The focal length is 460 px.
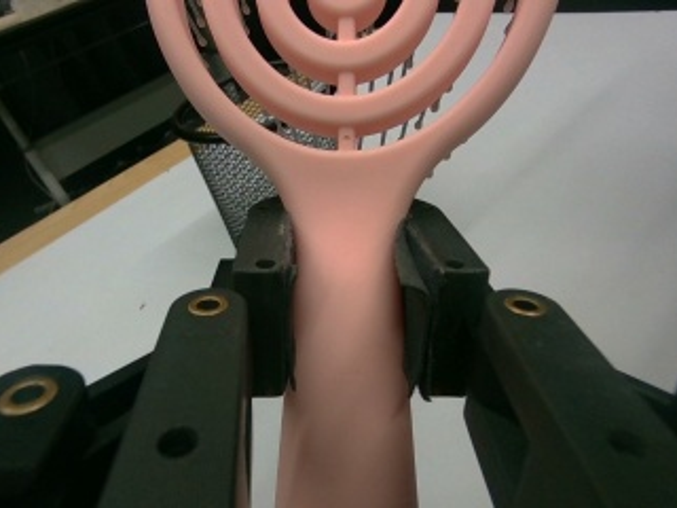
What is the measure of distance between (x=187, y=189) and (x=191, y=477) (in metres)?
0.365

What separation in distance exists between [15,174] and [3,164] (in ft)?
0.155

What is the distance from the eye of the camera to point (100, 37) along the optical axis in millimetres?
1546

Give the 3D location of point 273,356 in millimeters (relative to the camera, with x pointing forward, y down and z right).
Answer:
(81, 18, -12)

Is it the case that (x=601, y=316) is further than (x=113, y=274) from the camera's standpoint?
No

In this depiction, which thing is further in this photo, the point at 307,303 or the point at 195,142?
the point at 195,142

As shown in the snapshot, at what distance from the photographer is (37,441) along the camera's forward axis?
0.050m

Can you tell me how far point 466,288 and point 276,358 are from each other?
3.5cm

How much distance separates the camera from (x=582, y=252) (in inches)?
9.49

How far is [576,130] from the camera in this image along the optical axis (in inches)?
12.80

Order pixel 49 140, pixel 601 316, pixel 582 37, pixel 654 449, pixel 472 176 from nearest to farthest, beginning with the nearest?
1. pixel 654 449
2. pixel 601 316
3. pixel 472 176
4. pixel 582 37
5. pixel 49 140

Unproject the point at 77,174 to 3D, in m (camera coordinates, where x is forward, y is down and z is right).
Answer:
(1.584, -0.284, -0.937)

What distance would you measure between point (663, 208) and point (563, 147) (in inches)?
3.12

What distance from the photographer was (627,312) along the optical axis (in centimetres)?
21.0

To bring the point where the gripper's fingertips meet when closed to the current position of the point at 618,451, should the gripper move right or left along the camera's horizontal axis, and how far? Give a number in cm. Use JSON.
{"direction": "right", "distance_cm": 2.6}

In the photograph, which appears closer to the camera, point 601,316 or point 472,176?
point 601,316

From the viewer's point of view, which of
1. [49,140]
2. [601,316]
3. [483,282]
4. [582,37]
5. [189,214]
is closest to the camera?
[483,282]

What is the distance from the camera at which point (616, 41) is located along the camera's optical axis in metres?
0.417

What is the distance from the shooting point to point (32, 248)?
1.220 ft

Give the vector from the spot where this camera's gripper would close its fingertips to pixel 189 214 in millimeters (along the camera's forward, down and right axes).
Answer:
(238, -32, -119)

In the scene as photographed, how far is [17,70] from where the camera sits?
4.524 ft

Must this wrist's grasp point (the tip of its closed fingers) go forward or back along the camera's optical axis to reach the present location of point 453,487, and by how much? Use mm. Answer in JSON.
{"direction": "forward", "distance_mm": 58}

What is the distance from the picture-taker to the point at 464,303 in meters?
0.077

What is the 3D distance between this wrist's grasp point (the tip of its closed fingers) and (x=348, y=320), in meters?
0.025

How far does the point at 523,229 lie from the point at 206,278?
191 millimetres

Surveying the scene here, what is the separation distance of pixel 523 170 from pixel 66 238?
352 mm

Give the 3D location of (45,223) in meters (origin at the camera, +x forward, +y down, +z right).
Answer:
(0.412, -0.029, -0.274)
